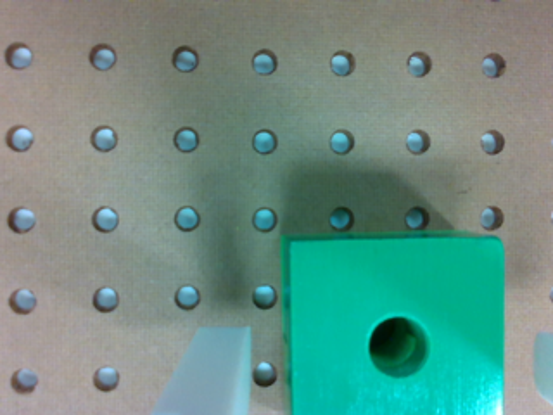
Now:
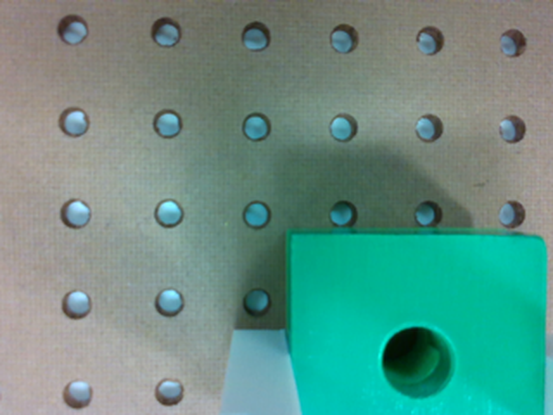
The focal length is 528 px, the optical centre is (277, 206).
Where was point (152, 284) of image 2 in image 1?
[172, 281]
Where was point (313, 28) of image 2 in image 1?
[315, 54]
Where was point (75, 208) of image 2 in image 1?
[104, 214]
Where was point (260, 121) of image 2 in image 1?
[267, 137]
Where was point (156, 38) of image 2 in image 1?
[176, 64]
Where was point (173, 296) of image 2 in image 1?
[191, 292]
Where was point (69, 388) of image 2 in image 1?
[99, 373]
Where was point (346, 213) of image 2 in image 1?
[344, 218]
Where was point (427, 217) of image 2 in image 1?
[416, 220]
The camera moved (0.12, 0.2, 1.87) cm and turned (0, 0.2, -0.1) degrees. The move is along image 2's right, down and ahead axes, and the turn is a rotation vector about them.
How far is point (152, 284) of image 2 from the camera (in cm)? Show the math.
Match in image 1: (172, 281)
Lens distortion: small
Without the rotation = (172, 281) rotated by (0, -0.2, 0.1) degrees = (170, 281)
Parallax in x = 170 - 152 = 18 px
Pixels from centre = 170 - 277 = -107 px
Depth = (focal length * move right - pixels from centre * move ahead) / parallax = (528 * 0.12 - (-107) * 1.87) / 18 = (63.36 - (-200.09)) / 18 = 263.45 / 18 = 14.6 cm
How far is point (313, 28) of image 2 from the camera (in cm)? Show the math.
Match in image 1: (315, 54)
Lens distortion: small
Without the rotation = (315, 54) rotated by (0, -0.2, 0.1) degrees = (313, 54)
Parallax in y = 54 - 28 = 26 px
Pixels from centre = 54 - 206 = -152 px
Depth = (focal length * move down - pixels from centre * move ahead) / parallax = (528 * 0.2 - (-152) * 1.87) / 26 = (105.6 - (-284.24)) / 26 = 389.84 / 26 = 15.0 cm
